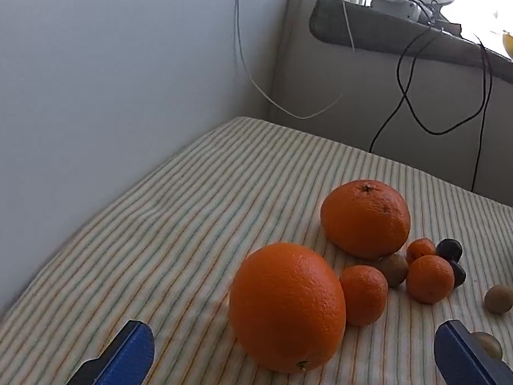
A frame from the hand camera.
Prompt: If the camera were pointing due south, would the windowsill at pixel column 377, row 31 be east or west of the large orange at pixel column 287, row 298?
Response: west

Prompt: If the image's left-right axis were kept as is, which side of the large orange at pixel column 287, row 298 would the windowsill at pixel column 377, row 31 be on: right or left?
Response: right

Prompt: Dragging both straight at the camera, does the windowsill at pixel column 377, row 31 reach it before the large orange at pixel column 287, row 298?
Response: no

